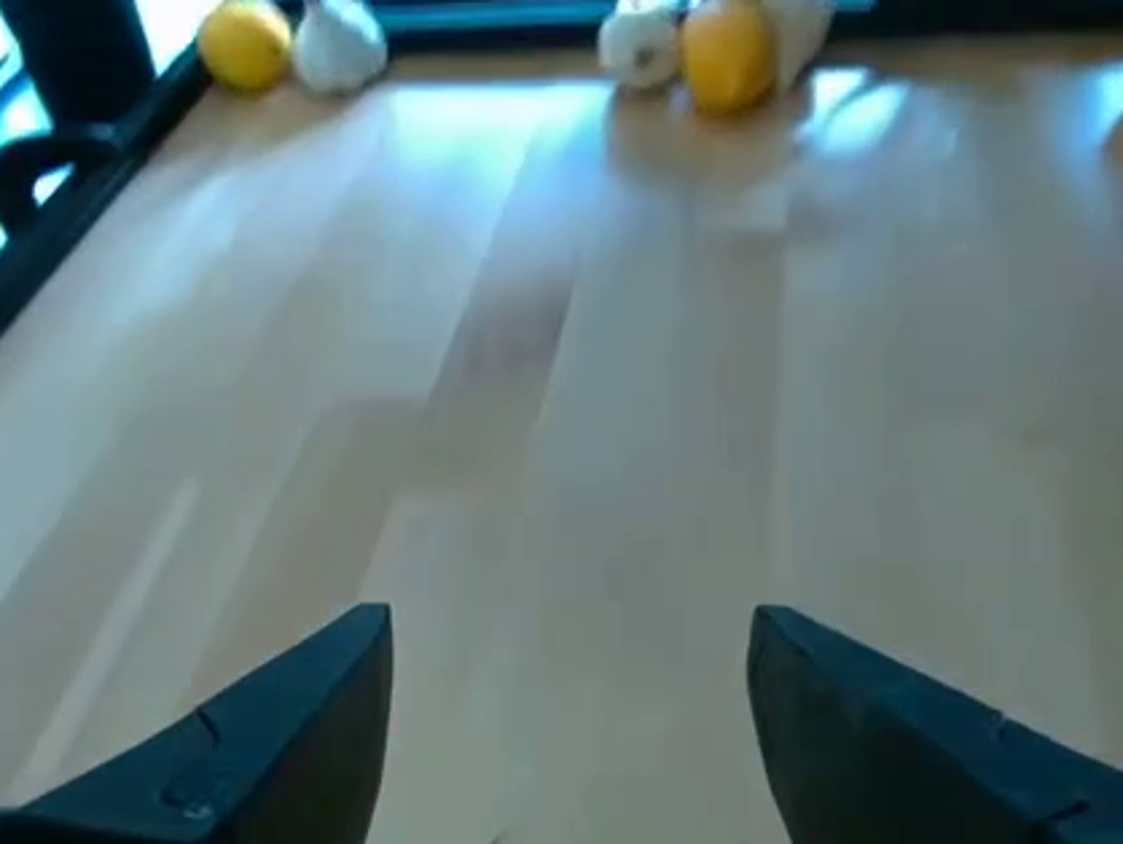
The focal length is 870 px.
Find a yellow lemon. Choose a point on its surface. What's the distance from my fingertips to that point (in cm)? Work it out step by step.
Where the fingertips would meet: pixel (580, 644), depth ≈ 11.0 cm
Yellow lemon: pixel (232, 55), depth ≈ 55.4 cm
Forward = object depth − fingertip depth = 55.4 − 11.0 = 44.4 cm
Right of the fingertips ≈ -18.1 cm
Down from the fingertips ≈ -29.9 cm
Distance = √(forward² + right² + down²) = √(44.4² + (-18.1)² + (-29.9)²) = 56.5 cm
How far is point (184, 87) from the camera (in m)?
0.570
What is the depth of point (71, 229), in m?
0.485
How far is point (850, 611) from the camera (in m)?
0.280
